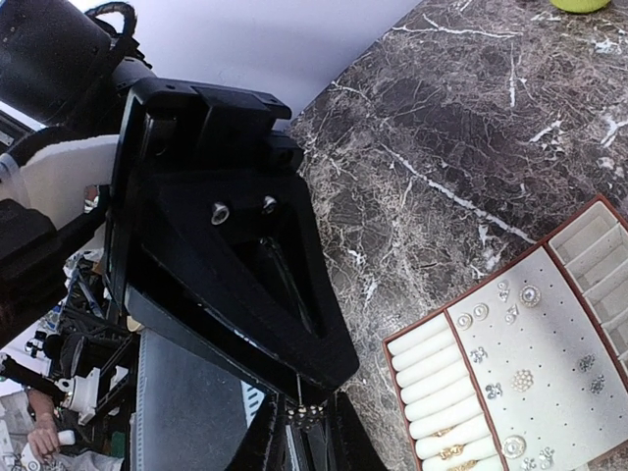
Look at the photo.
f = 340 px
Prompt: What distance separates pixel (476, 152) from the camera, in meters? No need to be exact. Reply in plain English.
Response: Looking through the camera, pixel (476, 152) is about 0.30 m away.

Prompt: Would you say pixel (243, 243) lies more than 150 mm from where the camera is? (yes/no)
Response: No.

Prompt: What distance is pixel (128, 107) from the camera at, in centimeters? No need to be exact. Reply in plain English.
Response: The depth of pixel (128, 107) is 9 cm.

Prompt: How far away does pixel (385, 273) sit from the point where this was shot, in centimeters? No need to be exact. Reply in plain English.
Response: Relative to the camera, pixel (385, 273) sits at a depth of 32 cm.

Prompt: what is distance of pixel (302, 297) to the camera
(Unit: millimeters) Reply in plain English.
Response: The camera is separated from pixel (302, 297) by 113 mm.

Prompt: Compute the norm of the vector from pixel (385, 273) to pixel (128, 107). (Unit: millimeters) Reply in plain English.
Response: distance from pixel (385, 273) to pixel (128, 107) is roughly 281 mm

